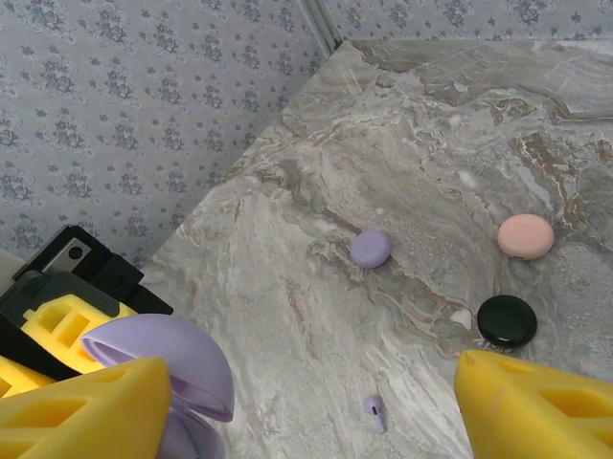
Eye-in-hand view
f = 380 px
To bring the loose lavender earbud seen at <374, 412> within the gripper's grasp, should the gripper travel toward the camera image's left side?
no

Which side edge of the frame is the black case seen at <507, 320> closest to: right or left?
right

